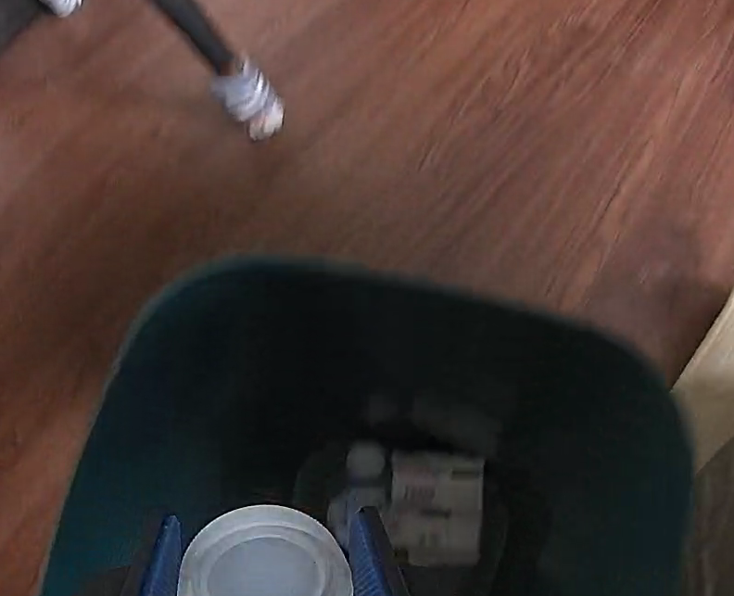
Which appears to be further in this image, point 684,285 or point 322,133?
point 322,133

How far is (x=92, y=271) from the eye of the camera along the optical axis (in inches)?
21.92

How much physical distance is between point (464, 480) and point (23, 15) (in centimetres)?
96.5

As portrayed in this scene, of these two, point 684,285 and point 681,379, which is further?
point 684,285

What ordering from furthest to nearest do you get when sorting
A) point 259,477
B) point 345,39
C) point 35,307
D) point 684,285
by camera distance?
point 345,39 → point 35,307 → point 684,285 → point 259,477

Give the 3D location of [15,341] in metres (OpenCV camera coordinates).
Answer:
(-0.378, 0.039, 0.532)

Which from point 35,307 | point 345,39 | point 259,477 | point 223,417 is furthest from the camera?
point 345,39

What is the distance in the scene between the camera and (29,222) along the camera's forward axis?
59.7cm

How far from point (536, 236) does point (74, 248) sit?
1.588ft

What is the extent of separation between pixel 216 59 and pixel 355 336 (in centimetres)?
37.6

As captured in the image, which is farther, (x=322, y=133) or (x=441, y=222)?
(x=322, y=133)

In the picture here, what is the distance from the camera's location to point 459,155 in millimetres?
572

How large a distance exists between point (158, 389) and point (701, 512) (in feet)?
1.06

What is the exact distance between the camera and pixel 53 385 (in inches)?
19.95

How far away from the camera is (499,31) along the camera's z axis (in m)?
0.65

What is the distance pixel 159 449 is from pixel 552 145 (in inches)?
19.67

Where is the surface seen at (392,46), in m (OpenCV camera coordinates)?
(0.041, -0.306, 0.649)

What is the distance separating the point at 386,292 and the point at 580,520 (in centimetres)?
17.1

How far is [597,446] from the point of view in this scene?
9.58 inches

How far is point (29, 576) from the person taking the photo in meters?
0.43

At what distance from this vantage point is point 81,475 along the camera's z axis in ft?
0.60

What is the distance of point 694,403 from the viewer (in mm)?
425

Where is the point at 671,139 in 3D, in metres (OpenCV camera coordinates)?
(0.351, -0.187, 0.567)
